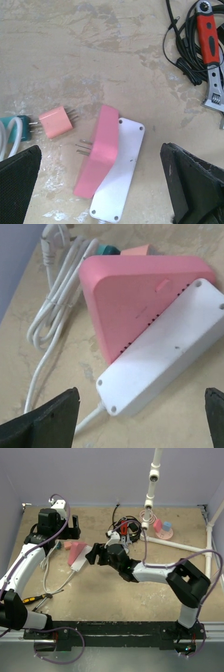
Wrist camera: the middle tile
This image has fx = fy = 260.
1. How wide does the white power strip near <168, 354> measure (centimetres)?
5.6 centimetres
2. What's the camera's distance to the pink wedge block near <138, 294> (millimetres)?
226 millimetres
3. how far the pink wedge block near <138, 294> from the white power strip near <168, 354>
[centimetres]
6.2 centimetres
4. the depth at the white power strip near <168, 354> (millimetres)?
246 millimetres
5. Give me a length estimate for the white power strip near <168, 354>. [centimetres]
16.0 centimetres
